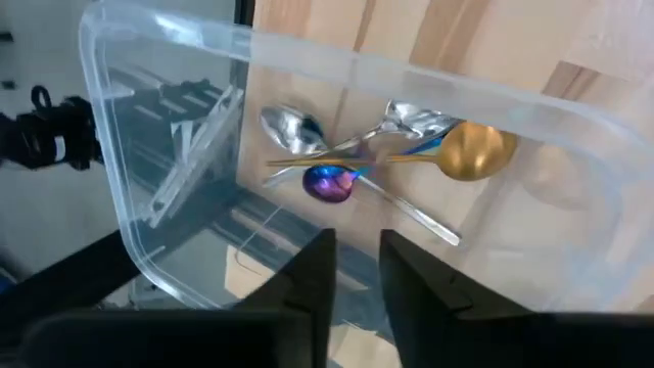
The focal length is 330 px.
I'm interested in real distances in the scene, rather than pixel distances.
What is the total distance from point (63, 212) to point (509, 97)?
3.416 metres

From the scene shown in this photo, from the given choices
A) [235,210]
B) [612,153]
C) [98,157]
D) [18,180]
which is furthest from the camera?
[18,180]

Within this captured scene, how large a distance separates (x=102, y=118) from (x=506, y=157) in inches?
10.24

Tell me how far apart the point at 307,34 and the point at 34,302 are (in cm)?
27.7

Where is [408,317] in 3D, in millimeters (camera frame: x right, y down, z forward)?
(19, 31, 79)

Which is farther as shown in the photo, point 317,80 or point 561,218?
point 317,80

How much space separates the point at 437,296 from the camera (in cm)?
6.4

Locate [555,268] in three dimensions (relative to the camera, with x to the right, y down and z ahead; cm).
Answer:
(17.7, 6.4, 25.7)

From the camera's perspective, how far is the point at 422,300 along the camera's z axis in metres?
0.070

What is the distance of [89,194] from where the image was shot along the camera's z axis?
7.814 ft

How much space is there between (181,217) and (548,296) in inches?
12.45

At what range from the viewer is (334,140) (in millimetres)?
300

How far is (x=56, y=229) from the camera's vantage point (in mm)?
2894

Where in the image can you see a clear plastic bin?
(153, 204)

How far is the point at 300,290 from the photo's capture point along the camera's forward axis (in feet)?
0.216

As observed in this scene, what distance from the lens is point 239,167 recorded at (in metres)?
0.370

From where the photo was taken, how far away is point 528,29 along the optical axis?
0.678 ft

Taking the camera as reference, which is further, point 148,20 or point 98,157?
point 98,157
